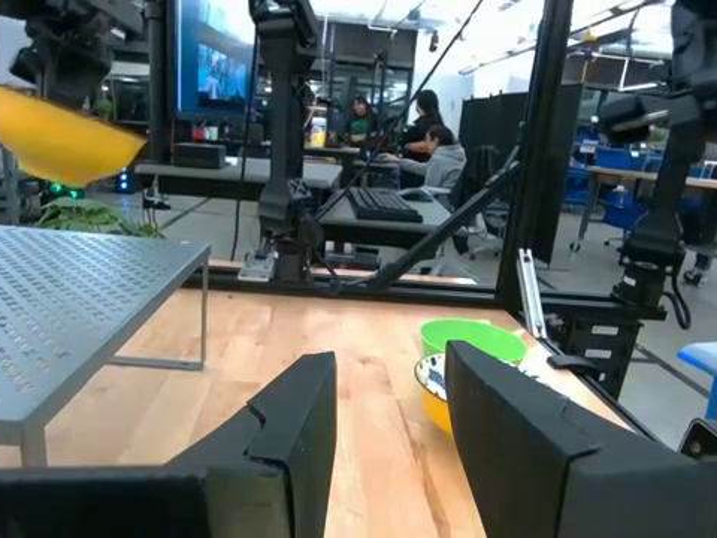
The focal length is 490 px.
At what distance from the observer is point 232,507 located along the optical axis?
39 mm

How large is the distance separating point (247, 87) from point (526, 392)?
1585 millimetres

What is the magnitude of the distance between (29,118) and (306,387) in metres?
0.362

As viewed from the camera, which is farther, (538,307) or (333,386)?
(538,307)

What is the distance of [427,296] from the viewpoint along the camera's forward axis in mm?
806

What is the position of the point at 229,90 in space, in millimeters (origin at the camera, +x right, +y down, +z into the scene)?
(-370, -509, 1368)

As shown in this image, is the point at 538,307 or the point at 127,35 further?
the point at 538,307

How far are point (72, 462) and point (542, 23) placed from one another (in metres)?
0.778

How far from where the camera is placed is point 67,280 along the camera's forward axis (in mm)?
339

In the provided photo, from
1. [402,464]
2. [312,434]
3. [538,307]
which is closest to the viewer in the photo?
[312,434]

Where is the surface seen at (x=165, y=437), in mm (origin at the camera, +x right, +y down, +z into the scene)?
(-164, 142, 400)

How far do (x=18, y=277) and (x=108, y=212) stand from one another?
365mm

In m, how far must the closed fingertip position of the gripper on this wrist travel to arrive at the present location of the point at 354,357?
0.483

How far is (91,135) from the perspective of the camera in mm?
342

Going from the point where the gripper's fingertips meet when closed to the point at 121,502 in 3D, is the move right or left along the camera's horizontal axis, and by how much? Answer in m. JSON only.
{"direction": "left", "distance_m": 0.024}

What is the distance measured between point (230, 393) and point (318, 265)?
41.9cm

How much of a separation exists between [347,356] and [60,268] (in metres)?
0.329

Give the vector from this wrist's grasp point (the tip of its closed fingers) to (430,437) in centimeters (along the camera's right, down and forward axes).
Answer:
(6.0, 13.4, 33.3)

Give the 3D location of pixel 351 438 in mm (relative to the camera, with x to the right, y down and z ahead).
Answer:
(-6, 151, 429)

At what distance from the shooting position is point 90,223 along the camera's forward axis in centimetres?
64.7

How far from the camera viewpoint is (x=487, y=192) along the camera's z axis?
0.761m

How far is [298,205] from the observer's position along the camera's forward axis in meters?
0.749

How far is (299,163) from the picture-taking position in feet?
2.426

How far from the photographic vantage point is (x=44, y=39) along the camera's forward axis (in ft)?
1.305

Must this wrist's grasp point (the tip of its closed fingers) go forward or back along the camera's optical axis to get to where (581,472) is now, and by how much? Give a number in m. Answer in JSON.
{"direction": "back", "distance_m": 0.053}

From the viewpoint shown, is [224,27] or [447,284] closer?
[447,284]

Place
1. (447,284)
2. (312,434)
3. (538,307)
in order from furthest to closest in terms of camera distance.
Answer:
(447,284) → (538,307) → (312,434)
